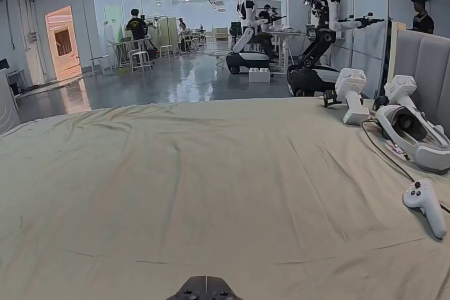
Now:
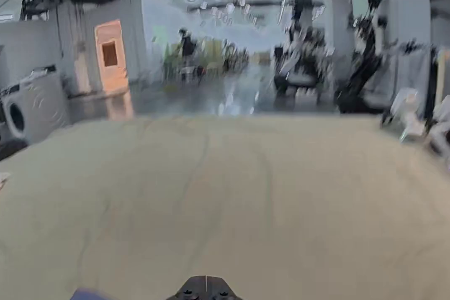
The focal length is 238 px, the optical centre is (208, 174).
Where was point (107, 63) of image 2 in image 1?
[60, 51]
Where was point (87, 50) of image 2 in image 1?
[39, 40]
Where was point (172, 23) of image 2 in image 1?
[125, 4]
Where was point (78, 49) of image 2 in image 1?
[29, 39]
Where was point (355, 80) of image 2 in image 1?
[308, 56]
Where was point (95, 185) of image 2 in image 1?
[16, 201]
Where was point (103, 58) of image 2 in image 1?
[56, 46]
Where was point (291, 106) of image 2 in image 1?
[245, 84]
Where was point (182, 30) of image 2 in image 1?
[134, 12]
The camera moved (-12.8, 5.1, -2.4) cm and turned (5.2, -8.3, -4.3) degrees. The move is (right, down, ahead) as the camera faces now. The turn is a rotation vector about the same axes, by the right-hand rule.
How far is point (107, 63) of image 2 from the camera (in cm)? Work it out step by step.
Same point in image 1: (60, 51)
Lens distortion: too large to triangulate
Depth by eye ≈ 650.9 cm
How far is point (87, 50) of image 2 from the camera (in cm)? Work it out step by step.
Same point in image 1: (39, 40)
Lens distortion: too large to triangulate
Depth by eye ≈ 633.7 cm
